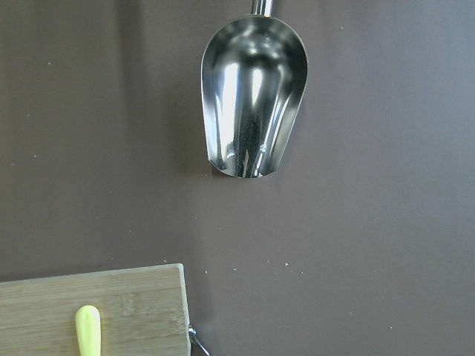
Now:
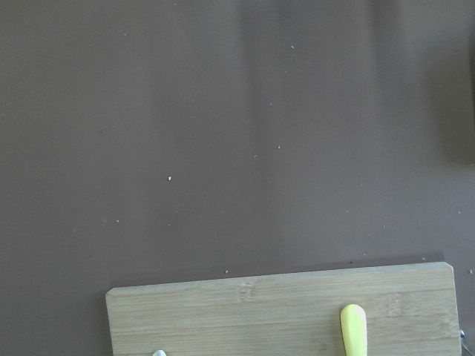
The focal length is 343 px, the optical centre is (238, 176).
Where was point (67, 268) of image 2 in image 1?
out of view
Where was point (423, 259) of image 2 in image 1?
[164, 262]
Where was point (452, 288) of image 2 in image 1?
[180, 288]
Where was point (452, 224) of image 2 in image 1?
[188, 228]
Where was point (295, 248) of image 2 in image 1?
[48, 253]
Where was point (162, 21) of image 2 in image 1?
out of view
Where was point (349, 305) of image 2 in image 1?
[84, 307]
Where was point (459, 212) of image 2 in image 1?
[194, 217]
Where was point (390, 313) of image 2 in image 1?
[124, 313]
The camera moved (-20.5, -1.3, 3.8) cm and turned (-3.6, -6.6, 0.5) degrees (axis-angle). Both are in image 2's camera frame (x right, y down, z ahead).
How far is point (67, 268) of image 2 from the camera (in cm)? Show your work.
Match in image 1: out of view, so can't triangulate
Depth ~ 36.6 cm
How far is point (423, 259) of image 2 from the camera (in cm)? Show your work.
Match in image 1: (164, 262)
Lens distortion: small
Corrected for the turn = (164, 262) rotated by (3.6, 6.6, -0.5) degrees = (206, 239)
Shift in x = 206 - 423 = -217 px
Pixels from centre = 206 - 238 = -32 px
Depth = (focal length * move right - pixels from centre * move ahead) / shift = (343 * (-20.5) - (-32) * 3.8) / (-217) = (-7031.5 - (-121.6)) / (-217) = -6909.9 / (-217) = 31.8 cm
